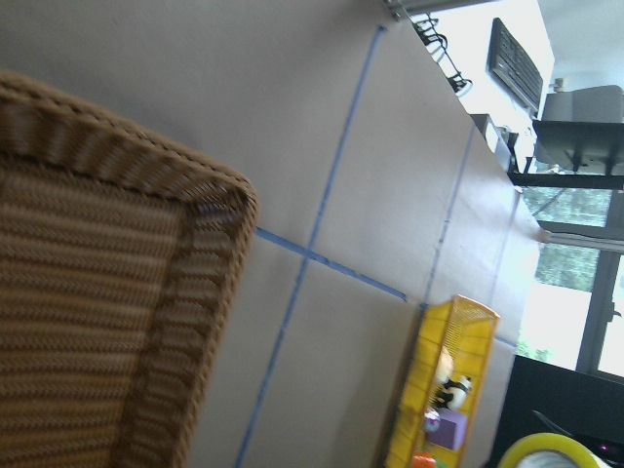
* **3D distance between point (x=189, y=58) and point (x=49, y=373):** 29.5 centimeters
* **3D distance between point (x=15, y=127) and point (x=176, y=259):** 17.4 centimeters
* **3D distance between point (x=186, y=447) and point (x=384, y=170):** 48.4 centimeters
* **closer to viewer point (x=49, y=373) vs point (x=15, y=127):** Point (x=15, y=127)
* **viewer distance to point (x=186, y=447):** 39.5 centimeters
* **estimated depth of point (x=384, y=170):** 71.3 centimeters
